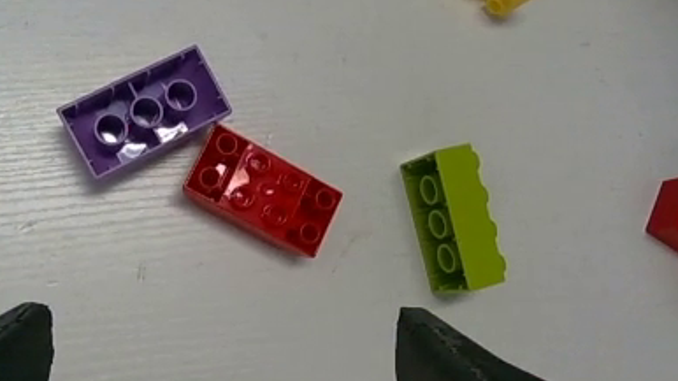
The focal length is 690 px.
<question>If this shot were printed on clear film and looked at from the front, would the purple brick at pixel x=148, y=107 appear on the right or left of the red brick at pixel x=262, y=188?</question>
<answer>left</answer>
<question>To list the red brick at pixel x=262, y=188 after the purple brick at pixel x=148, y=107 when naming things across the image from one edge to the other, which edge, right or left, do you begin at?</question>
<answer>left</answer>
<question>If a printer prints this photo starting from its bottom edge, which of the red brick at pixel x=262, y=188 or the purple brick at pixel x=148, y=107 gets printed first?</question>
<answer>the red brick</answer>
